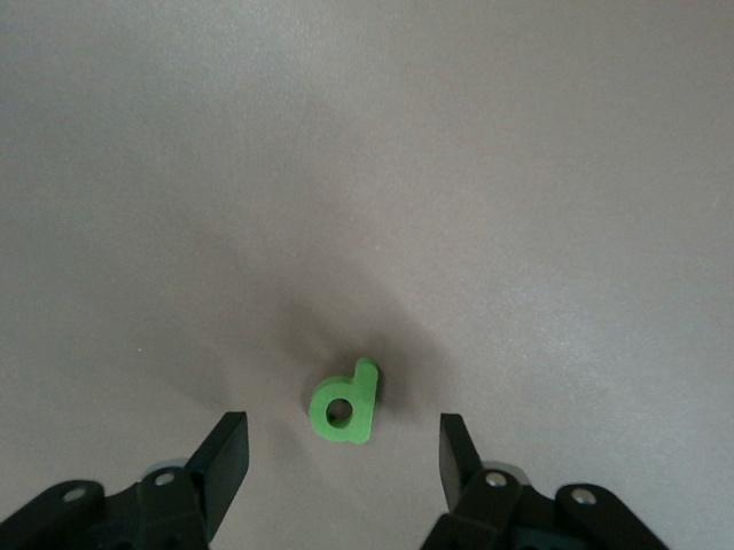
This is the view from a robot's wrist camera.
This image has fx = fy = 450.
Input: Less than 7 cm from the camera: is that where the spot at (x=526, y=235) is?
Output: No.
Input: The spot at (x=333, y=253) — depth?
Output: 16.6 cm.
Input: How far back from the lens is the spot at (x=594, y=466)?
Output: 17.6 cm.
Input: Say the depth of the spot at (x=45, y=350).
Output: 17.1 cm.
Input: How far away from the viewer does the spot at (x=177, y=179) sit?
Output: 16.3 cm.
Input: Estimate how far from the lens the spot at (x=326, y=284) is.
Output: 16.8 cm.
